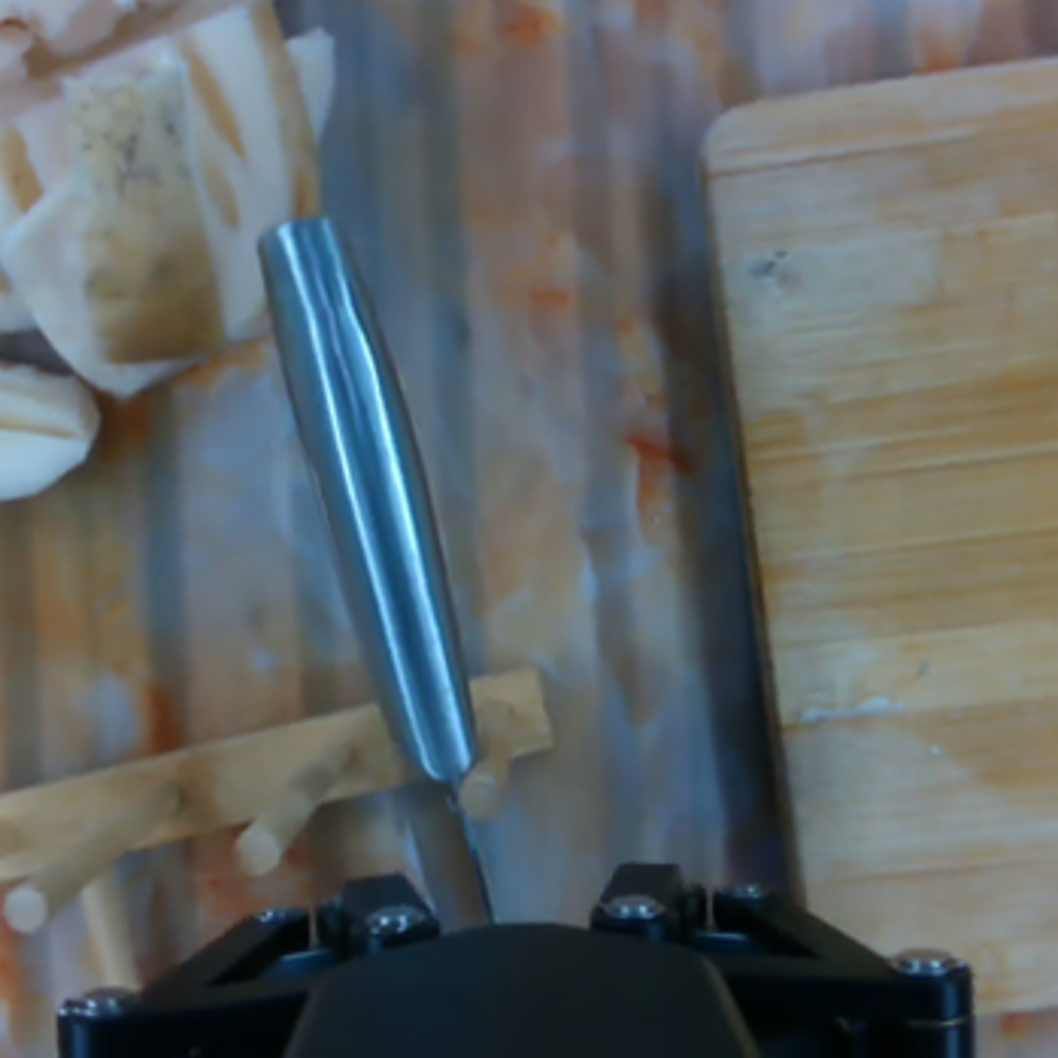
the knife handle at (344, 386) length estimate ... 0.12 m
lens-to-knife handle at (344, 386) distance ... 0.27 m
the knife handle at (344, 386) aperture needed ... 0.02 m
